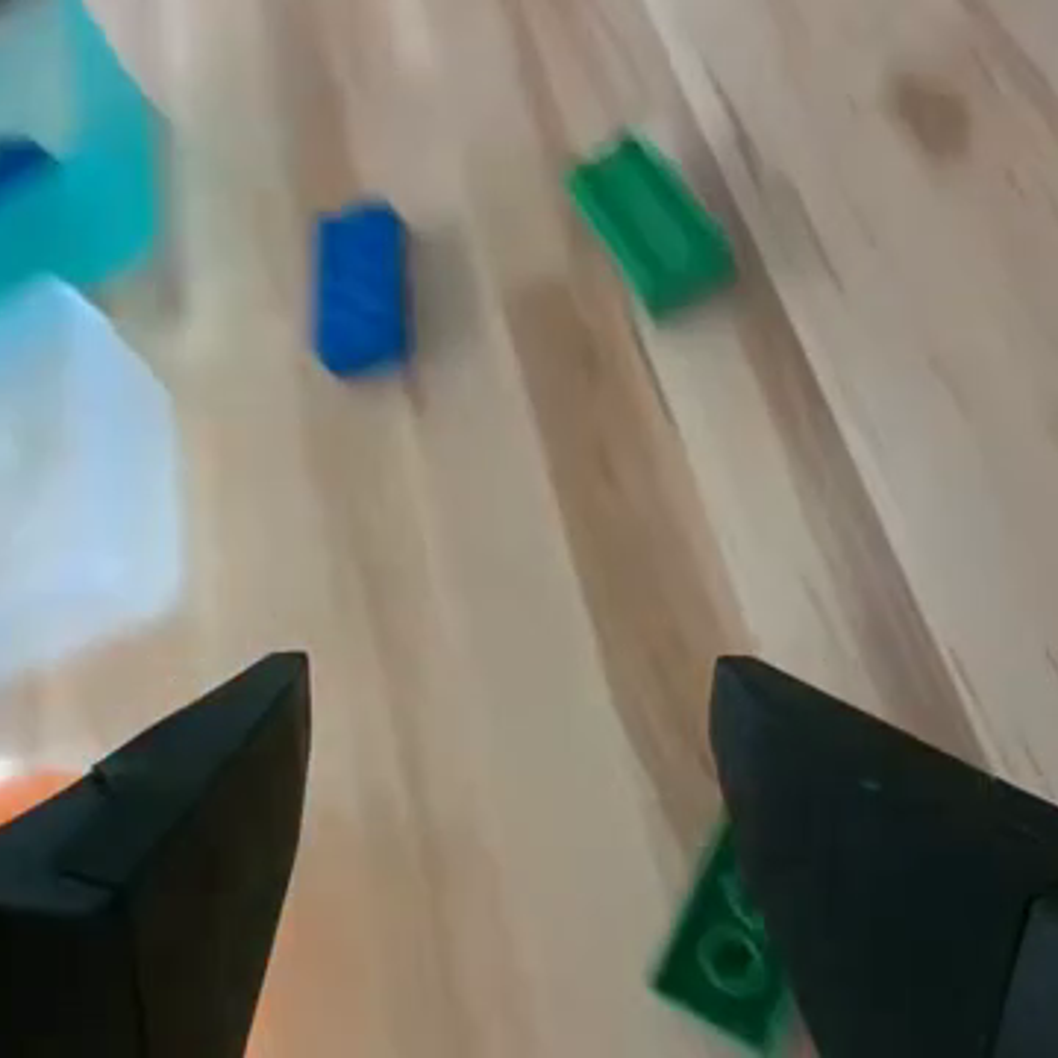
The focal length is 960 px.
Input: If a robot told to pick up whichever of the blue block near 365,339 or the green block near 659,233 is on the right grabbed the wrong one, which did it grab?
Output: the blue block
Input: Would a hand coming straight in from the right edge of the frame pass the green block near 659,233's horizontal position before reaching the blue block near 365,339's?
Output: yes
